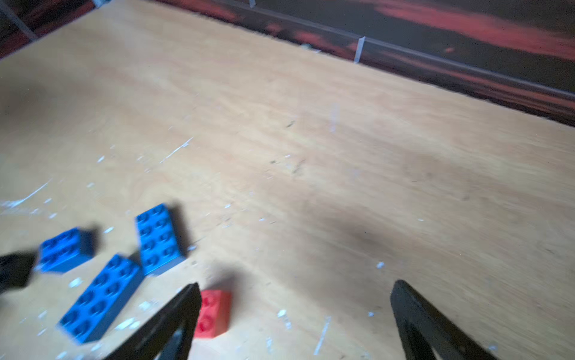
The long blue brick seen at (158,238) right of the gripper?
no
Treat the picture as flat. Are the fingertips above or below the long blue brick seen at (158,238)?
below
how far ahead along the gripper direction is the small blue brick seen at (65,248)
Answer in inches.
approx. 3.5 in
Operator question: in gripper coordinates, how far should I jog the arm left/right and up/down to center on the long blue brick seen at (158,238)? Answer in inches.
5.3 in left and 2.1 in down
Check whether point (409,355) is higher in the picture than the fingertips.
no
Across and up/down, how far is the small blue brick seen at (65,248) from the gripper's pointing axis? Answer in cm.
22.9 cm left and 6.2 cm down
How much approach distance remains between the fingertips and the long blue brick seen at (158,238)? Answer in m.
approx. 0.094 m
